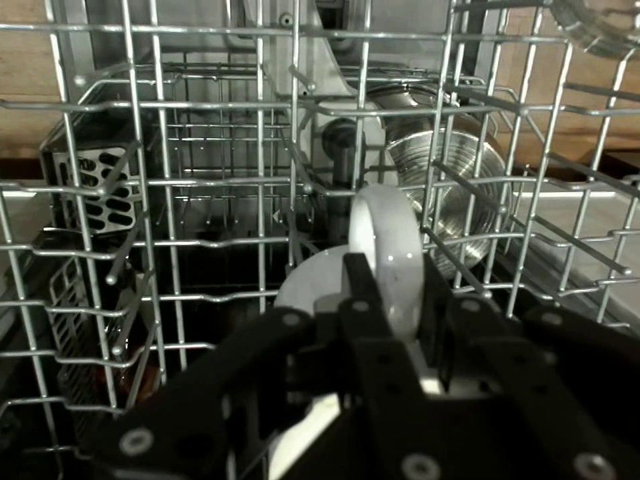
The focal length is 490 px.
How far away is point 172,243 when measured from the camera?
12.50 inches

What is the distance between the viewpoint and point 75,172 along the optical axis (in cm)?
28.0

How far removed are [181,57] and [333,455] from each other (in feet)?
2.146

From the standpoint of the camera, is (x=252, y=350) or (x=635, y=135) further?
(x=635, y=135)

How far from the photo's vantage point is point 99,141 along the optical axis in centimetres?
48.1

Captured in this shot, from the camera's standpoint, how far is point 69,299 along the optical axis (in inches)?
18.82

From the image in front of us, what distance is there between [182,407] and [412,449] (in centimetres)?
4.3

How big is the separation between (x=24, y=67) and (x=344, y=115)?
28.76 inches

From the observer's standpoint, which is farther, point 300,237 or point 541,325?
point 300,237

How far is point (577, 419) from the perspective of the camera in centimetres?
8.1

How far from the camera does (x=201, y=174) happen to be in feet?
2.327

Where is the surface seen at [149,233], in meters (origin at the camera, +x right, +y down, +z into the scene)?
(-0.110, -0.004, 0.310)

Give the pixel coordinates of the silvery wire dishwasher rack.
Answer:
(219, 181)

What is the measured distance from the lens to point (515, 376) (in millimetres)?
95

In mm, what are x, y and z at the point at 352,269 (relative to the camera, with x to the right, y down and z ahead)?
(10, 9, 156)

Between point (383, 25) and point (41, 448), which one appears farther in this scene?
point (383, 25)

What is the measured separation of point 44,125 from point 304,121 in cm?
66.8

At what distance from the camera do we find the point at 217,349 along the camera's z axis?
10.9cm
